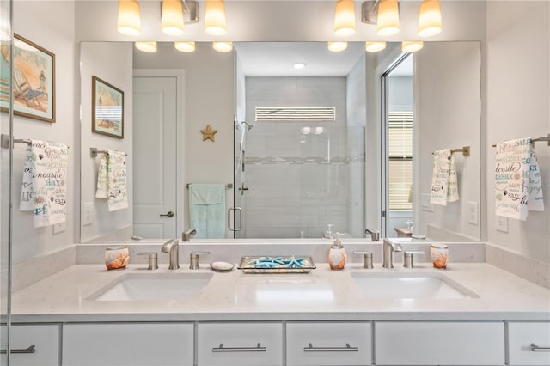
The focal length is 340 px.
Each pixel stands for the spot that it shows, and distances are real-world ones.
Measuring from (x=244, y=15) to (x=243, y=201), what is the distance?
1.00 meters

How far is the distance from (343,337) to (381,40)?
1.50m

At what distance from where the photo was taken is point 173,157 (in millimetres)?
1816

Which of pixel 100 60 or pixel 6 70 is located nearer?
pixel 6 70

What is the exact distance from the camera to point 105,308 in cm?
115

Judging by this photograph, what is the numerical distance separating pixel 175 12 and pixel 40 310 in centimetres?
143

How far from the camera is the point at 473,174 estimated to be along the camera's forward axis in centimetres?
178

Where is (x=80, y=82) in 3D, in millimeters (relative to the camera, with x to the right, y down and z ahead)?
(-1020, -529, 1766)

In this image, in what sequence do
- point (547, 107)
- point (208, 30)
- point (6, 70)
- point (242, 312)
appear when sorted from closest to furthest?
point (6, 70) < point (242, 312) < point (547, 107) < point (208, 30)

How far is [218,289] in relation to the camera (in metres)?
1.32

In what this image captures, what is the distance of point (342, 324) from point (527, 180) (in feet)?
3.17

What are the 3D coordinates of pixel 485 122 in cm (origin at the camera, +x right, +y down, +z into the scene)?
(111, -32, 177)

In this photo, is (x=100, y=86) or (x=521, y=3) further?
(x=100, y=86)

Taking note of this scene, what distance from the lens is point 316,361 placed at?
1125 mm

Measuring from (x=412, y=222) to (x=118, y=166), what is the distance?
1630 mm

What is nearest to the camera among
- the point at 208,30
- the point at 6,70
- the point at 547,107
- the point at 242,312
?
the point at 6,70

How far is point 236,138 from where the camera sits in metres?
1.85

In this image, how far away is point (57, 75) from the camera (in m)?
1.62

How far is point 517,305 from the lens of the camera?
116 cm

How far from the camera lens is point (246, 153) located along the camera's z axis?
6.12 feet

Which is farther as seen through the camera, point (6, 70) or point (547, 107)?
point (547, 107)

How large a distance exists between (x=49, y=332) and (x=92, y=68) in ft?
4.33

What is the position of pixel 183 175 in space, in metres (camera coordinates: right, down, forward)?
(-0.50, -0.04, 1.83)
